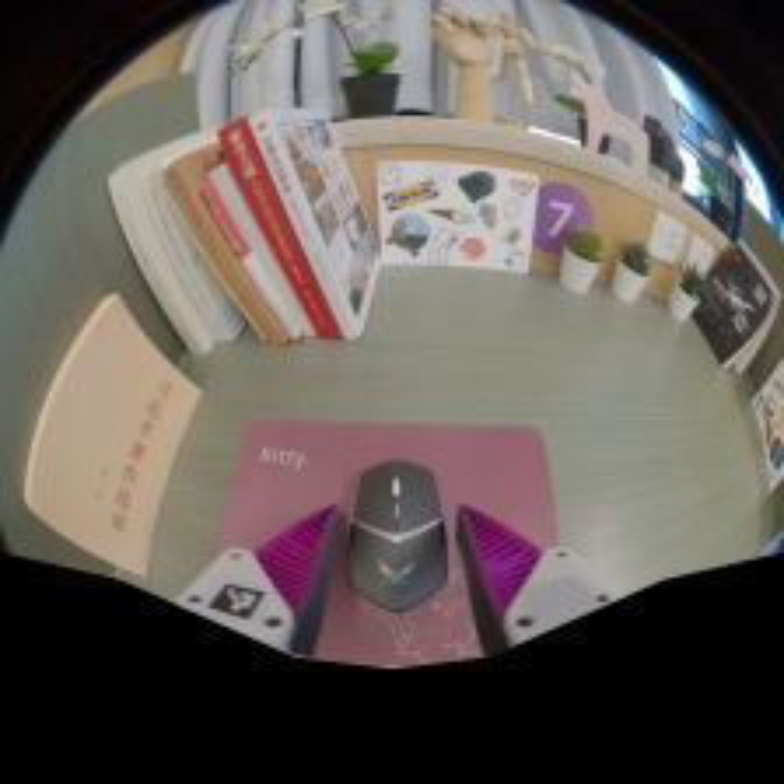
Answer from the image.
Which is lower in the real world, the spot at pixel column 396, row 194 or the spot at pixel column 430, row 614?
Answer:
spot at pixel column 430, row 614
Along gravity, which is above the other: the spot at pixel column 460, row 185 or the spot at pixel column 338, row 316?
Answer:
spot at pixel column 460, row 185
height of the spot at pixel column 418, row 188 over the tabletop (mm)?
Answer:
112
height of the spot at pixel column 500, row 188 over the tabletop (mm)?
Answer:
120
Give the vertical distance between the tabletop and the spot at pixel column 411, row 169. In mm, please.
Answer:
138
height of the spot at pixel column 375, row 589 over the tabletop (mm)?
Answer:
41
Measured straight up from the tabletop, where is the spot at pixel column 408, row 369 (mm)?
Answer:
0
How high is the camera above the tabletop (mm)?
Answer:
224
